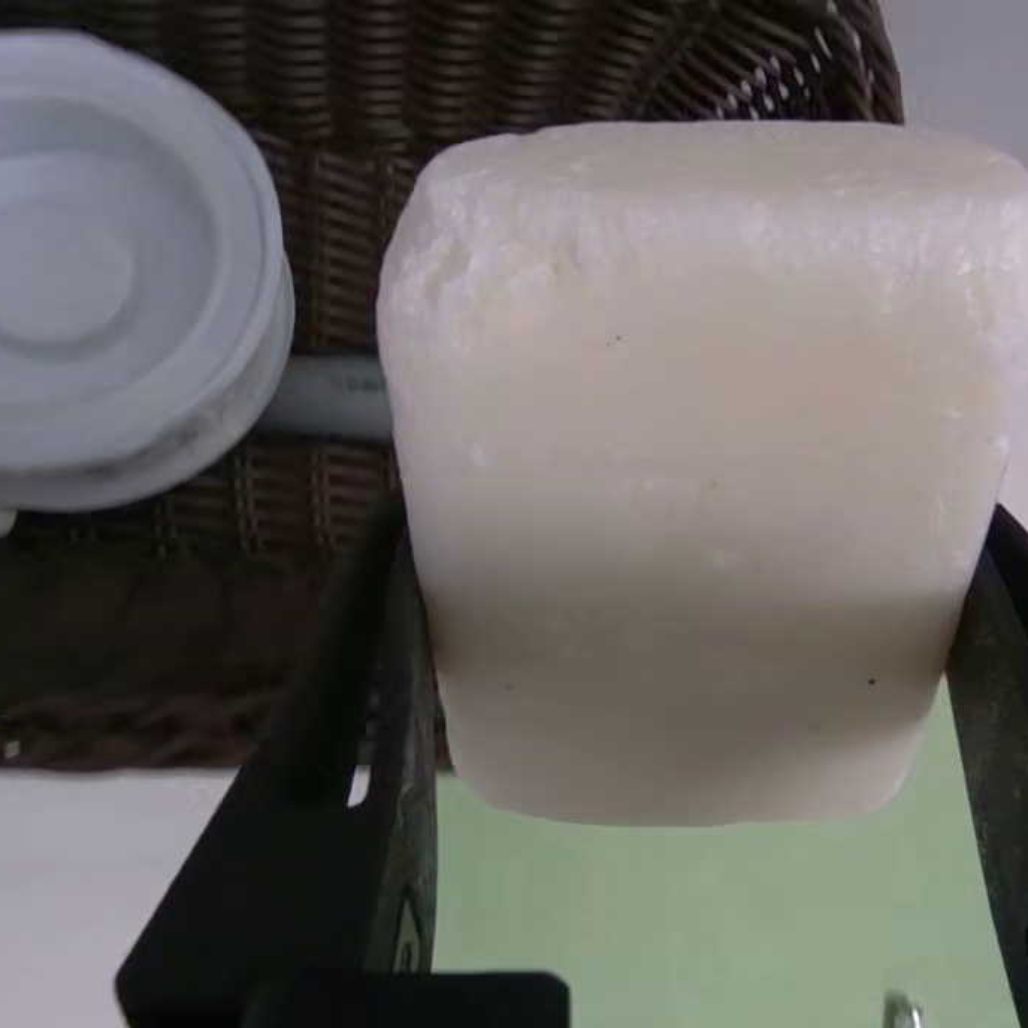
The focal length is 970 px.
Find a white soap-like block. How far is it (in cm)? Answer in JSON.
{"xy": [694, 447], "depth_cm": 8.6}
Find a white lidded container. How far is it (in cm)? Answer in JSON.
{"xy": [24, 269], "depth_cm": 23.0}
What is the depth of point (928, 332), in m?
0.080
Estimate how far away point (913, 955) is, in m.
0.338
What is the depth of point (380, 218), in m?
0.298
